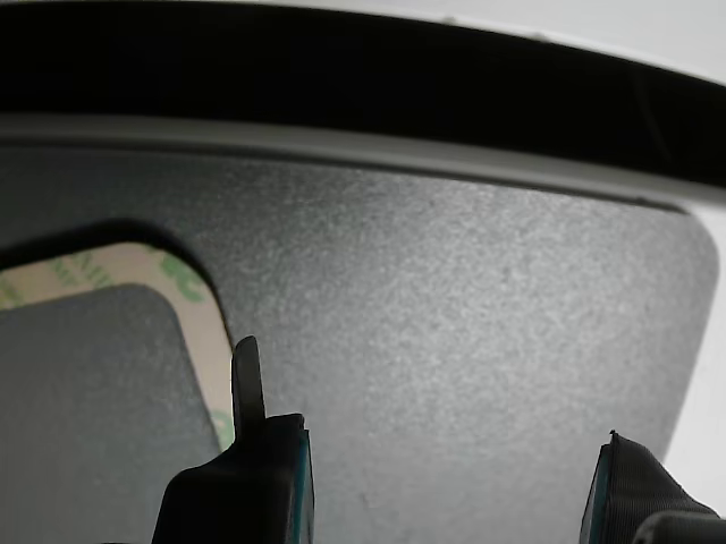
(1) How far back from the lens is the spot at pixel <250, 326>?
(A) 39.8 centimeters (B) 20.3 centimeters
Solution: (B) 20.3 centimeters
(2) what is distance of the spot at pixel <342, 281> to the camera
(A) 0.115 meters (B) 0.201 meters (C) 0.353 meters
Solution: (B) 0.201 meters
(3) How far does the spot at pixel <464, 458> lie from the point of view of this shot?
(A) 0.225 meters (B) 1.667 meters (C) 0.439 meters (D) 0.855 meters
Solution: (A) 0.225 meters
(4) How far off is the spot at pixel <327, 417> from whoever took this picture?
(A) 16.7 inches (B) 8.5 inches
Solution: (B) 8.5 inches
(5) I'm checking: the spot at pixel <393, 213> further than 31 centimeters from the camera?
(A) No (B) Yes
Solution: (A) No
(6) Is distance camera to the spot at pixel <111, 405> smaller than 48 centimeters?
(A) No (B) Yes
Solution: (B) Yes
